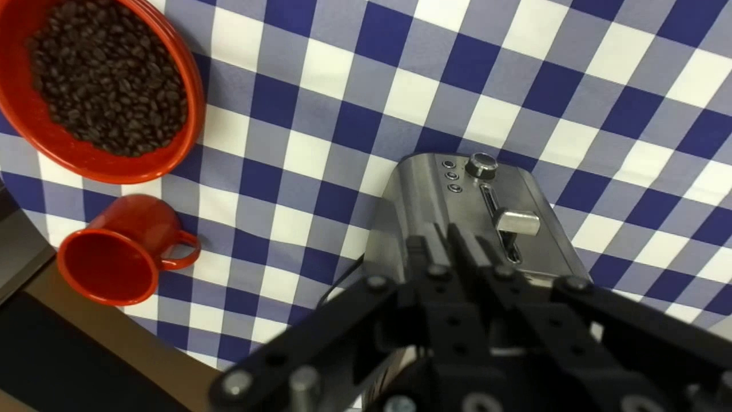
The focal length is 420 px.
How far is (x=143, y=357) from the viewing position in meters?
0.856

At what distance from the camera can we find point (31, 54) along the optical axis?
0.346 meters

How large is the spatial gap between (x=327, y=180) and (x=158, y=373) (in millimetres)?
687

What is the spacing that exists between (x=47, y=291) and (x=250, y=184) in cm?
60.5

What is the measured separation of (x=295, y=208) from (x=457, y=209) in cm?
19.9

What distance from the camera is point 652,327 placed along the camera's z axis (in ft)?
0.338

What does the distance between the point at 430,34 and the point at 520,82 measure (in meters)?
0.094

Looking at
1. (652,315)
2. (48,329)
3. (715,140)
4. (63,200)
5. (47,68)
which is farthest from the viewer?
(48,329)

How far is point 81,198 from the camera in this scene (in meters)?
0.458

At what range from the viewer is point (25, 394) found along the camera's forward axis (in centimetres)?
71.7

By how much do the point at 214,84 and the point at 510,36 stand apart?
0.893 ft

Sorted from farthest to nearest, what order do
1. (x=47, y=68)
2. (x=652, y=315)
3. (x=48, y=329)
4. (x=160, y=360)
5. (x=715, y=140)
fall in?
(x=160, y=360), (x=48, y=329), (x=715, y=140), (x=47, y=68), (x=652, y=315)

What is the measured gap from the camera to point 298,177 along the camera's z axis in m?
0.441

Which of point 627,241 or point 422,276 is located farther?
point 627,241

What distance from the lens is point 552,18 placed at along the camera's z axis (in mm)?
360

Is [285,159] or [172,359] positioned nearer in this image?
[285,159]

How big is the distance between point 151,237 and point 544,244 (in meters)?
0.355

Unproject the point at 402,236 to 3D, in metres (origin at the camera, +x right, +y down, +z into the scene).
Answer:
(0.027, 0.022, 0.327)

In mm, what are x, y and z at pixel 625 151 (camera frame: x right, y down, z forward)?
(259, -56, 421)

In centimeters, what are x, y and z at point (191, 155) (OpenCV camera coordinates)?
(-18.0, -5.3, 43.0)

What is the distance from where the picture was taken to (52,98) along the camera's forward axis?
1.186 feet

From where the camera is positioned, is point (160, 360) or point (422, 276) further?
point (160, 360)

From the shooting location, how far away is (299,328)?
101mm
